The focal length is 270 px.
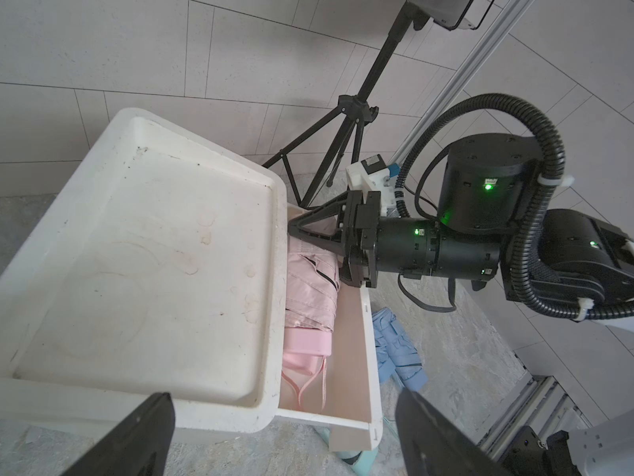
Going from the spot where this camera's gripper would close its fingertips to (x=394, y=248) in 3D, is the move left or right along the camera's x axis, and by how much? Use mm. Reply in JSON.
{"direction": "right", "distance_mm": 85}

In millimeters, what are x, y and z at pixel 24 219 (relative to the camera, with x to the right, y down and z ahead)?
(-497, -31, 397)

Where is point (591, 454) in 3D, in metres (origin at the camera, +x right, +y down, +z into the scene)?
(0.413, 0.309, 0.443)

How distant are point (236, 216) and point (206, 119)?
333mm

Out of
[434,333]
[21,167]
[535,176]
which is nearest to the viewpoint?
[535,176]

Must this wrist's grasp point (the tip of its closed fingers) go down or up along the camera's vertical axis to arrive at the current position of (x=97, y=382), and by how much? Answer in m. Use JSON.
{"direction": "down", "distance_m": 0.036}

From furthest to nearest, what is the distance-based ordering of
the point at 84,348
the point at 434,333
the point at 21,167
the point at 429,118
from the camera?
the point at 429,118
the point at 434,333
the point at 21,167
the point at 84,348

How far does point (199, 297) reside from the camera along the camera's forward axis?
0.719 feet

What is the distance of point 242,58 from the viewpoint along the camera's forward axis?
0.470m

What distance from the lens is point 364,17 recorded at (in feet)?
1.751

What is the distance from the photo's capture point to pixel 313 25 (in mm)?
494

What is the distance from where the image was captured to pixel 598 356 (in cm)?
69.0

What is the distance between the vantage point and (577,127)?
26.13 inches

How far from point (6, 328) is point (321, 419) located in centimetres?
22.7

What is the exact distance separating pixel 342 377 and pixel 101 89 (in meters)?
0.526

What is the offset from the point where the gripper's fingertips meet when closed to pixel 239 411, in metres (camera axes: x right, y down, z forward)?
(-0.045, 0.061, 0.087)

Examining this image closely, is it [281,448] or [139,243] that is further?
[281,448]

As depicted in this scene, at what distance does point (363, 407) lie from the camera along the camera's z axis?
27.5 cm

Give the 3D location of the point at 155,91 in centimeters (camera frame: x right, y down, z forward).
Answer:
(-27.5, -23.2, 43.0)

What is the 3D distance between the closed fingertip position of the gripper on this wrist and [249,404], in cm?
12.8

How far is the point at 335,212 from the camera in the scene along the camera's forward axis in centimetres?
31.6

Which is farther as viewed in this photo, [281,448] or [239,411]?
[281,448]

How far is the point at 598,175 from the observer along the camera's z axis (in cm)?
65.2

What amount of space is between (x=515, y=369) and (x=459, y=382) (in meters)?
0.215

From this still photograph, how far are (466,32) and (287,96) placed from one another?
47.4 centimetres

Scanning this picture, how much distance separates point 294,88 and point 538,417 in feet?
2.909

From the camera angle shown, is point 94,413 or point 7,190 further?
point 7,190
